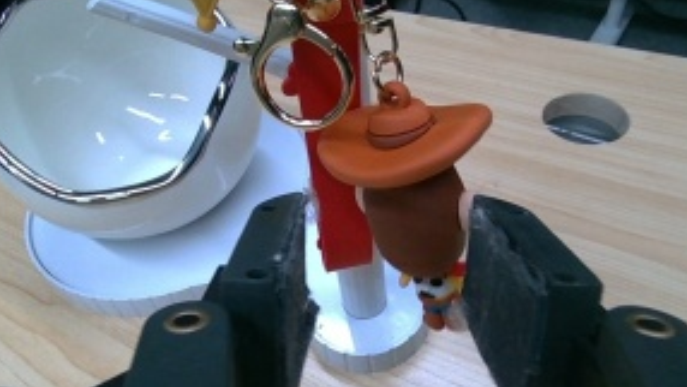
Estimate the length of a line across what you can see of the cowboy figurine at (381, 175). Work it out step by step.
True span ~ 3.0 cm
Edge pixels: (326, 164), (465, 193)
Span in pixels = sqrt((465 - 326)**2 + (193 - 164)**2) = 142 px
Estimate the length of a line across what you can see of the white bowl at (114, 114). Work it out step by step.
True span ~ 13.1 cm
Edge pixels: (0, 18), (212, 203)
Span in pixels = sqrt((212 - 0)**2 + (203 - 18)**2) = 281 px
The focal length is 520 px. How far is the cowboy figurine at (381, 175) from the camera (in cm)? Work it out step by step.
Distance from the camera = focal length * true span / span in pixels = 520 * 3.0 / 142 = 11.0 cm
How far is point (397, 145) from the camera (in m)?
0.107
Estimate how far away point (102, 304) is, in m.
0.257
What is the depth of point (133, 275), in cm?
26.2
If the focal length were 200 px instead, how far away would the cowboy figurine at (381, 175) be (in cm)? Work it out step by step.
Distance from the camera = focal length * true span / span in pixels = 200 * 3.0 / 142 = 4.2 cm
